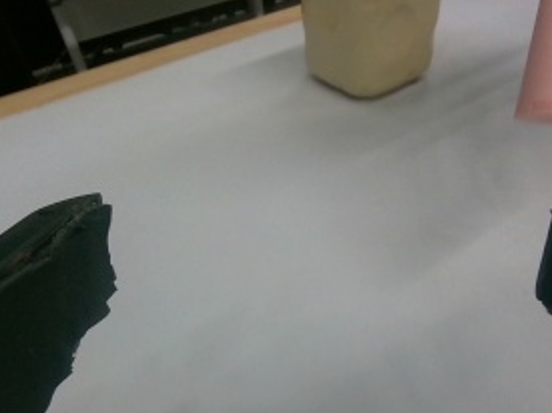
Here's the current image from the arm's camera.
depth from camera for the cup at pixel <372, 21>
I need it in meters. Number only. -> 0.287
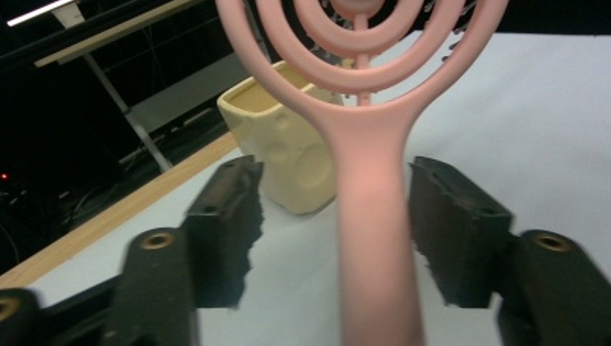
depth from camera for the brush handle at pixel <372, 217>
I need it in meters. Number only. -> 0.090
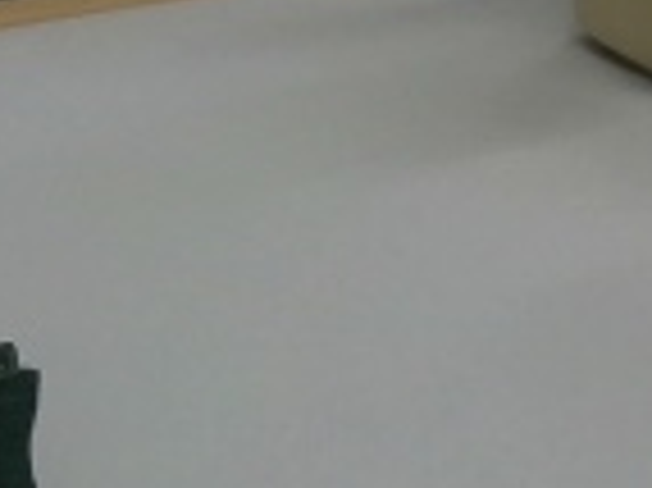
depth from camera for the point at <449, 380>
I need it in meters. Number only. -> 0.223
